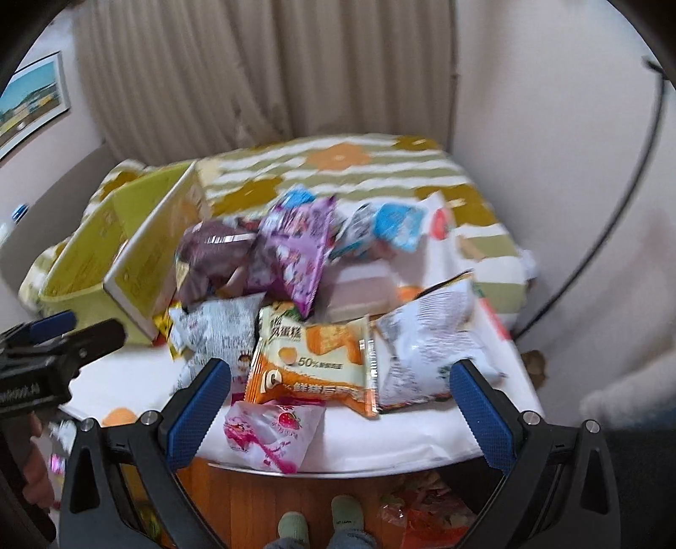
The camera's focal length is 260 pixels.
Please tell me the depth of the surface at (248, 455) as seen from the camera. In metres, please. 0.174m.
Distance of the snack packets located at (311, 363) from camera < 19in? Yep.
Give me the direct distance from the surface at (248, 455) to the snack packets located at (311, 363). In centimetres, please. 9.9cm.
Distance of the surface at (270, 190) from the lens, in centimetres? 85.9cm.
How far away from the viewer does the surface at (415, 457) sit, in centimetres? 19.4cm.
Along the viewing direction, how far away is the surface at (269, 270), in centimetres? 27.6cm.
